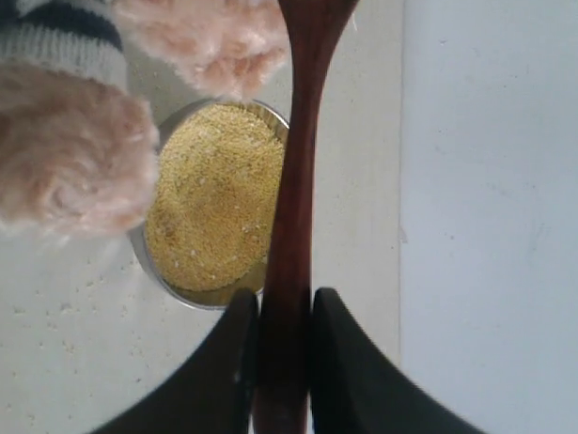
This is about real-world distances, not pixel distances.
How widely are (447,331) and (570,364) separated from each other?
0.425 ft

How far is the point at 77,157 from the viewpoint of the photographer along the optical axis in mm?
123

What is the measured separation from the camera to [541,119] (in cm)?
42.6

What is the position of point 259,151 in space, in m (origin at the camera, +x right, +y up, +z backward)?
(-0.021, 0.047, -0.332)

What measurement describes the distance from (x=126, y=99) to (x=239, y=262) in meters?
0.223

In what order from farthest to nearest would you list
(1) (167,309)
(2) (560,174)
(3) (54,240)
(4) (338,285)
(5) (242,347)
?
(4) (338,285)
(2) (560,174)
(1) (167,309)
(3) (54,240)
(5) (242,347)

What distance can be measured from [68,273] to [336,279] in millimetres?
279

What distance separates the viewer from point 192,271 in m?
0.309

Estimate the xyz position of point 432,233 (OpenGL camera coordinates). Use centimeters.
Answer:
(16.6, -1.9, -53.8)

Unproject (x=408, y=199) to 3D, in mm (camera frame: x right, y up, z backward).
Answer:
(142, 21, -553)

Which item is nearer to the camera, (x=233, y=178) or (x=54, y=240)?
(x=54, y=240)

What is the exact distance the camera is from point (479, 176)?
48.2 centimetres

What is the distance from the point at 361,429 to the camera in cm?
6.4

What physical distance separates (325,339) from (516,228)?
433 millimetres

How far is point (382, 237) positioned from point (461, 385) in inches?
7.79

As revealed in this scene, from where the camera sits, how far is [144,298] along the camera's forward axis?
33.9 cm

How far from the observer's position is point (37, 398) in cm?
29.9

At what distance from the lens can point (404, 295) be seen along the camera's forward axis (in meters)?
0.591

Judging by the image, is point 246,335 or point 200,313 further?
point 200,313

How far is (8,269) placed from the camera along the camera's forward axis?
0.274 metres

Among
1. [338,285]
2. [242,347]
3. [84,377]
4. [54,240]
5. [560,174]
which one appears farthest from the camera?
[338,285]

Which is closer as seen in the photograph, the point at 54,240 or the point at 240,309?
the point at 240,309

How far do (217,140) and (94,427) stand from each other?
21.7 cm
